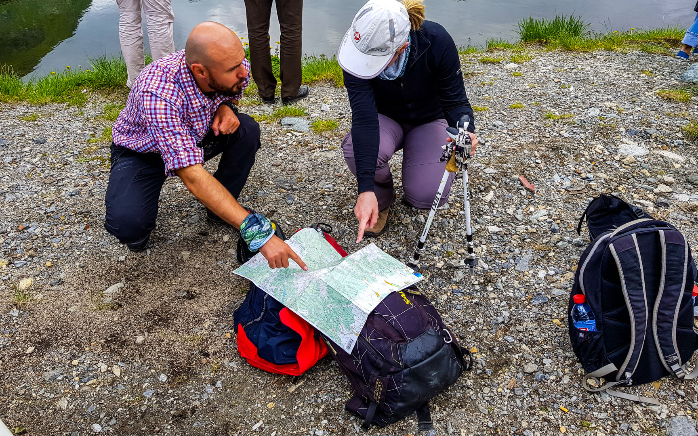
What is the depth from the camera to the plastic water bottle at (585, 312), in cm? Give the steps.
Edges: (577, 293), (587, 331)
Actual size across the line of sight ≈ 23.1 cm
Apparent size = √((587 − 577)² + (331 − 293)²) = 39 px
Focal length ≈ 440 px
Depth = focal length × actual size / apparent size = 440 × 23.1 / 39 = 260.6 cm
